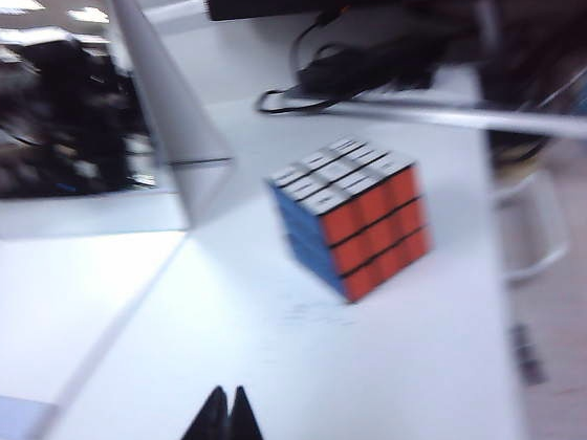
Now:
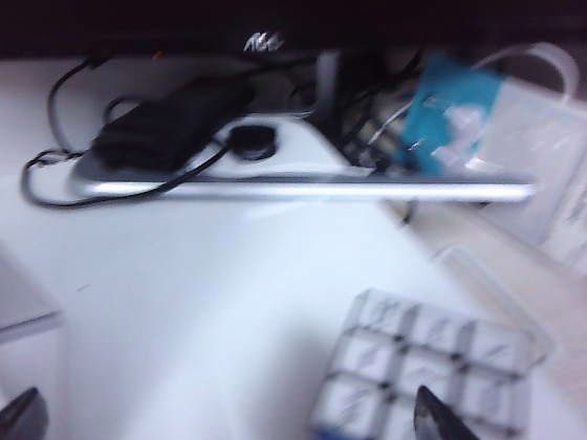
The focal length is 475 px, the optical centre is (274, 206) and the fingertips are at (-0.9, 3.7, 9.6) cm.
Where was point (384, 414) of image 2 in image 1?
[298, 179]
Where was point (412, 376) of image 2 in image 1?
[328, 168]
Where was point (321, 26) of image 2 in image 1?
out of view
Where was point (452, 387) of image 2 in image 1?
[343, 175]
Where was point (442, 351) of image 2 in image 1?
[358, 162]
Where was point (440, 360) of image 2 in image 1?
[351, 165]
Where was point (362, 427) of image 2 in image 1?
[283, 182]
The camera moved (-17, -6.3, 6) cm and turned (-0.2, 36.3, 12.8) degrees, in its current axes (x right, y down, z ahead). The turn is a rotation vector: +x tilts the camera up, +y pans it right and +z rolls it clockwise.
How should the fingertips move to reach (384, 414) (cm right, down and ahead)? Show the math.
Same point in image 1: (298, 179)
Lens distortion: small
With the camera's turn undone = (298, 179) rotated by (0.2, -36.3, -12.8) degrees = (-45, 205)
Shift in x = -45 − 384 = -429 px
Pixels from centre = -45 − 274 = -319 px
Depth = (focal length × move right − pixels from centre × move ahead) / shift = (475 × (-17) − (-319) × 6) / (-429) = (-8075 − (-1914)) / (-429) = -6161 / (-429) = 14.4 cm
Right of the camera = (x − centre x) × depth / focal length = (384 − 274) × 14.4 / 475 = 3.3 cm
Down from the camera = (y − centre y) × depth / focal length = (414 − 206) × 14.4 / 475 = 6.3 cm
Offset = (right, down, depth) − fingertips = (3.3, 6.3, 14.4) − (-0.9, 3.7, 9.6) = (4.2, 2.6, 4.8) cm
Is that point where the fingertips would close? no
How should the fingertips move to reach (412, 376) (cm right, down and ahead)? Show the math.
Same point in image 1: (328, 168)
Lens distortion: small
With the camera's turn undone = (328, 168) rotated by (0.2, -36.3, -12.8) degrees = (-8, 186)
Shift in x = -8 − 412 = -420 px
Pixels from centre = -8 − 274 = -282 px
Depth = (focal length × move right − pixels from centre × move ahead) / shift = (475 × (-17) − (-282) × 6) / (-420) = (-8075 − (-1692)) / (-420) = -6383 / (-420) = 15.2 cm
Right of the camera = (x − centre x) × depth / focal length = (412 − 274) × 15.2 / 475 = 4.4 cm
Down from the camera = (y − centre y) × depth / focal length = (376 − 206) × 15.2 / 475 = 5.4 cm
Offset = (right, down, depth) − fingertips = (4.4, 5.4, 15.2) − (-0.9, 3.7, 9.6) = (5.3, 1.7, 5.6) cm
Is that point where the fingertips would close? no
